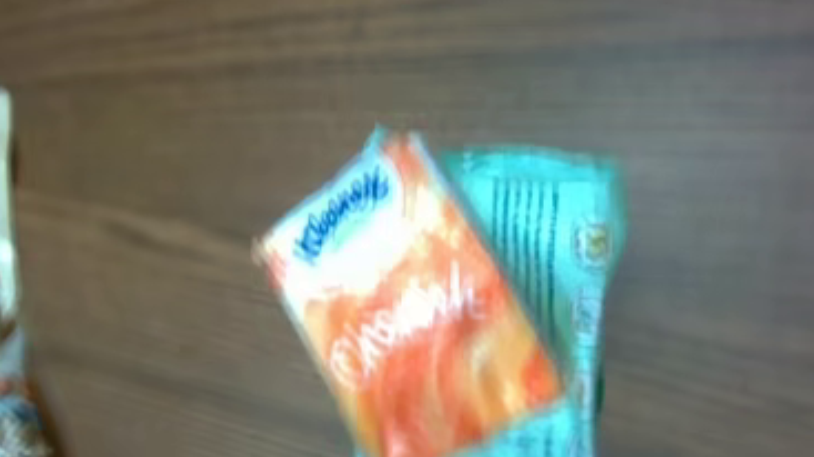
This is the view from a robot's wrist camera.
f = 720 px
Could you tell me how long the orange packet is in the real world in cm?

Around 7.4 centimetres, longest side.

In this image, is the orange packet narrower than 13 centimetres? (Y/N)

Y

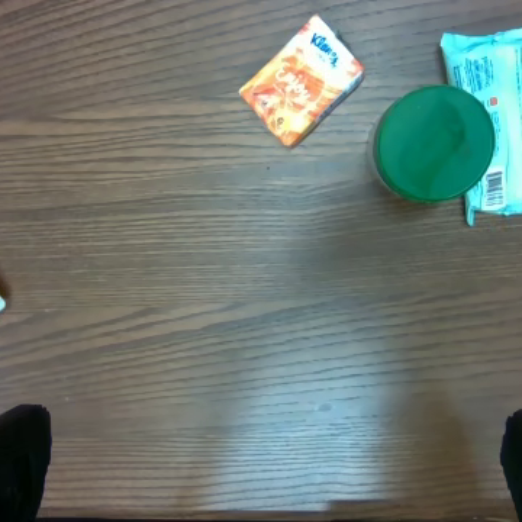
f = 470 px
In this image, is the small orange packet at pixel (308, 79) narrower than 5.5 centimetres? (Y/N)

N

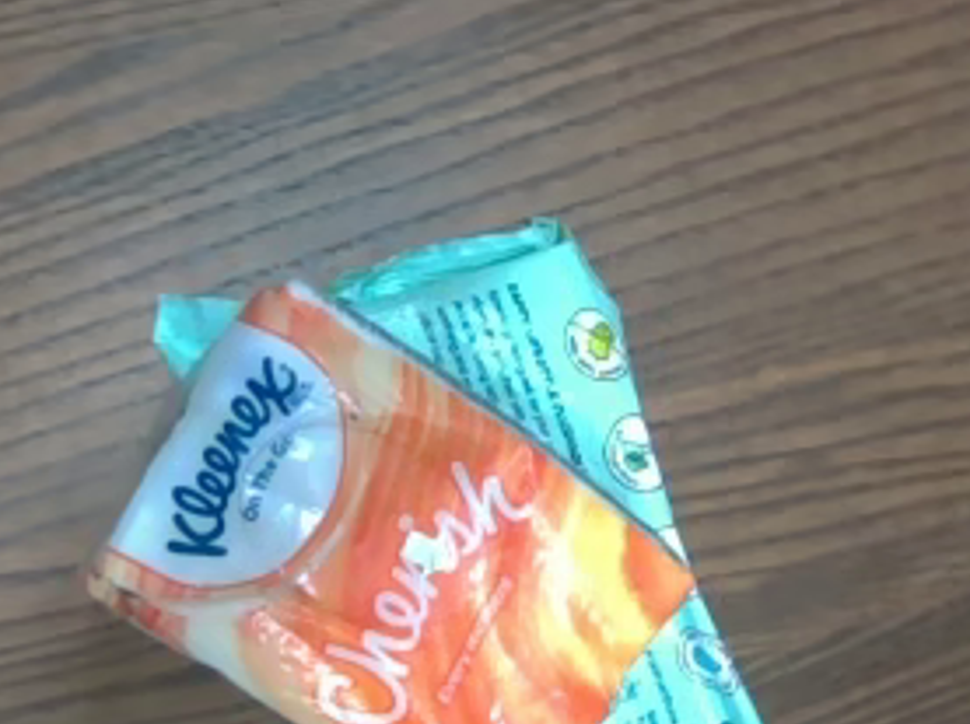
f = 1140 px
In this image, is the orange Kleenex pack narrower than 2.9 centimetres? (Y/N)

N

